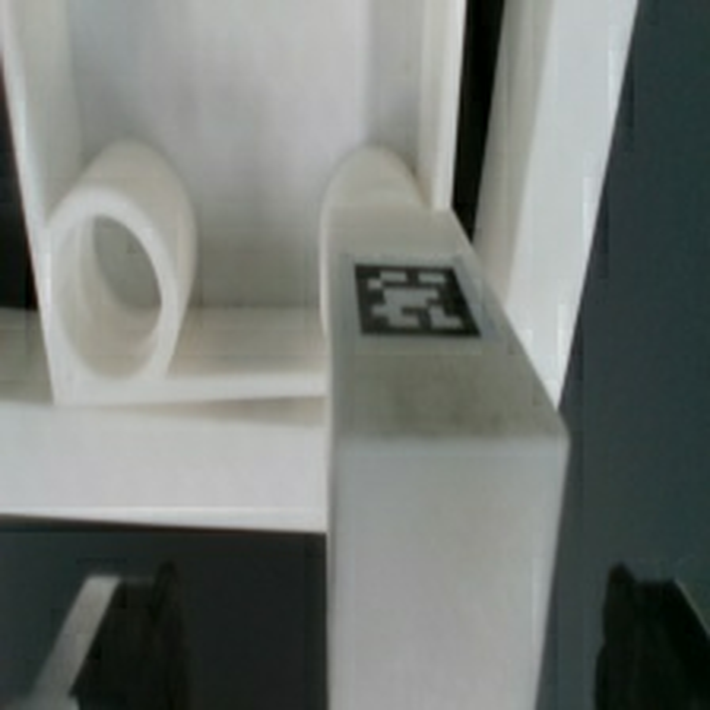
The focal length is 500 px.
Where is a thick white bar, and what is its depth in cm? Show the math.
Position in the image: (445, 445)
Edges: (329, 431), (561, 427)
Apparent size = sqrt((561 - 329)^2 + (431 - 427)^2) = 232 px
Physical size ≈ 3.0 cm
Distance from the camera = focal length * physical size / apparent size = 500 * 3.0 / 232 = 6.5 cm
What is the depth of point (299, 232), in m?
0.152
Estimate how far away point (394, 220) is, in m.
0.118
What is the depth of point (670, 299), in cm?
17.4
